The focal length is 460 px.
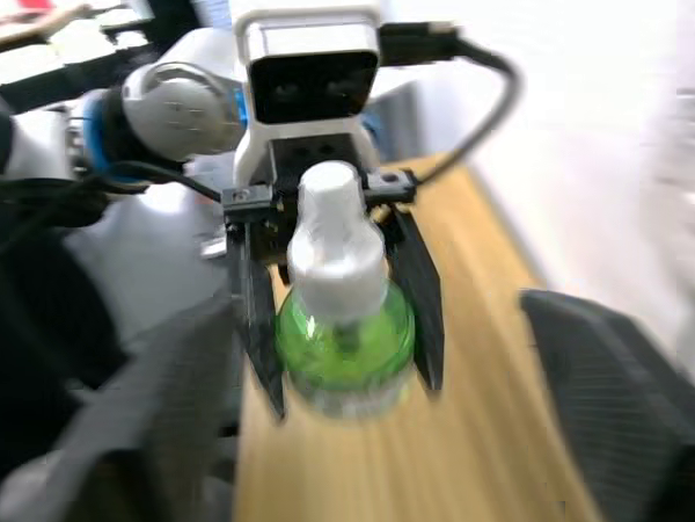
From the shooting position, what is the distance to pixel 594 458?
0.246ft

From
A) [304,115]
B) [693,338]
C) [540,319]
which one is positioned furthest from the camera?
[693,338]

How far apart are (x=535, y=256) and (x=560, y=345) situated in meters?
0.421

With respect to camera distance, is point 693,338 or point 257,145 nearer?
point 257,145

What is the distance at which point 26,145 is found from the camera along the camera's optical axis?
29.5 cm

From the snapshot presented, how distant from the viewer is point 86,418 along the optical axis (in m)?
0.067

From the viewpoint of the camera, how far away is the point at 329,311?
0.395ft

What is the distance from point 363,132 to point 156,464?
0.160 metres

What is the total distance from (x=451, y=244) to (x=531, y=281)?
4.01 inches

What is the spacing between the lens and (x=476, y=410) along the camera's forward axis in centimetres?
36.7

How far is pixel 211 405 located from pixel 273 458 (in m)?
0.306

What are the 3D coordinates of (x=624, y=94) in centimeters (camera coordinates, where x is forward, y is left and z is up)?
(28.7, -17.8, 10.7)

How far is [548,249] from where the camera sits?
1.457 feet

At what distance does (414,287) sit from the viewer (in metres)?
0.160

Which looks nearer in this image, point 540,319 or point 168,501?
point 168,501

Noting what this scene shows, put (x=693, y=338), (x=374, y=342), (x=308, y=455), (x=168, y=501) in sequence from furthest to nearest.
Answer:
1. (x=308, y=455)
2. (x=693, y=338)
3. (x=374, y=342)
4. (x=168, y=501)

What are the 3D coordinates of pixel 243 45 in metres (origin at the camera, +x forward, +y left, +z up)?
(0.145, 0.034, 0.070)

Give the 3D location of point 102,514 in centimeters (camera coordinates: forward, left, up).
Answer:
(6.1, 3.4, -3.5)

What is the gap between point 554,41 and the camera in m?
0.365

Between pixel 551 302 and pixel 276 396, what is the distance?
0.085 m

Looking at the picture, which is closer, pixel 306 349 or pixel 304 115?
pixel 306 349

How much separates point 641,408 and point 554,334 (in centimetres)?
2.6

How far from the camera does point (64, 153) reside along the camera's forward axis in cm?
30.0
